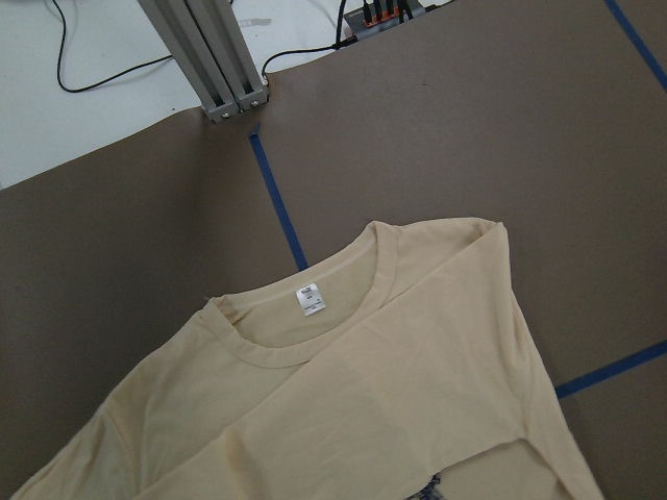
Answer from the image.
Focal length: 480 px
**Question:** does the camera sit more than 0.8 m from the surface at (262, 55)
**Answer:** No.

**Question:** What's the depth to the surface at (255, 351)? Tell me briefly.
**Answer:** Approximately 0.446 m.

**Question:** What's farther from the viewpoint: the surface at (427, 227) or the surface at (103, 128)? Tell me briefly.
**Answer:** The surface at (103, 128) is more distant.

**Question:** Which sits further from the lens, the surface at (423, 453) or the surface at (110, 78)? Tell me briefly.
**Answer:** The surface at (110, 78) is further away.

**Question:** What's the range from the camera to the surface at (627, 360)? Tell me briefly.
**Answer:** Roughly 0.411 m from the viewpoint.

